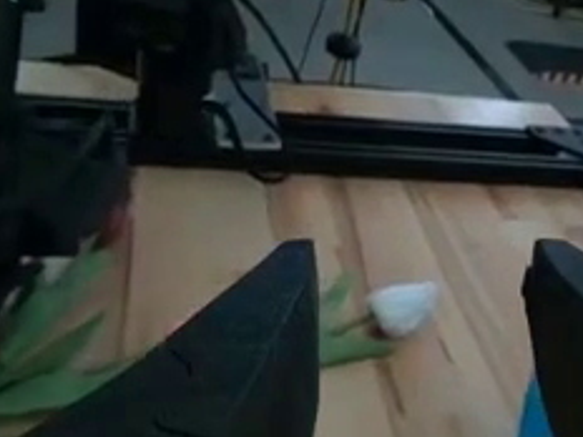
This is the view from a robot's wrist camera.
Q1. Estimate depth: point 177,267. (in mm) No need to be exact. Write numbers in words.
A1. five hundred eighteen millimetres

Q2. Does point 141,61 lie farther from the camera than point 456,6? True or false?
A2. false

Q3. does point 363,244 sit further than 400 millimetres away from the lens
True or false?
A3. true

Q4. Which of point 290,337 and point 330,385 is at the front, depth-wise?
A4. point 290,337

Q5. How far is point 330,385 away from point 385,197 (mm)? No need to be exact. Write numbers in words.
A5. two hundred fifteen millimetres

Q6. Estimate depth: point 385,197. (in mm) No need to be exact. Write numbers in words.
A6. six hundred twenty-nine millimetres

